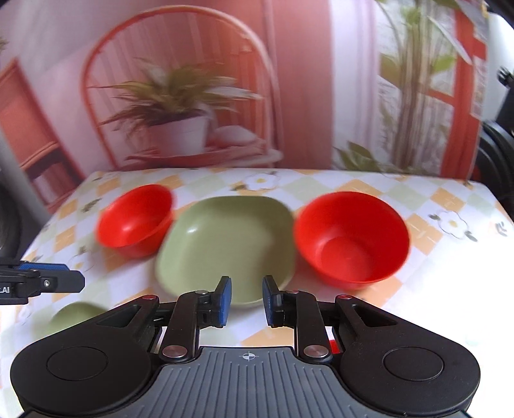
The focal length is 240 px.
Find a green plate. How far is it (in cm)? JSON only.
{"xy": [240, 238], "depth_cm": 29.7}
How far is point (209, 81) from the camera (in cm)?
40.2
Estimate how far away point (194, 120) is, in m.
0.473
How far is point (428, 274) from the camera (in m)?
0.215
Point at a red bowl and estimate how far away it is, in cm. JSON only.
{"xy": [134, 224], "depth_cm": 33.9}
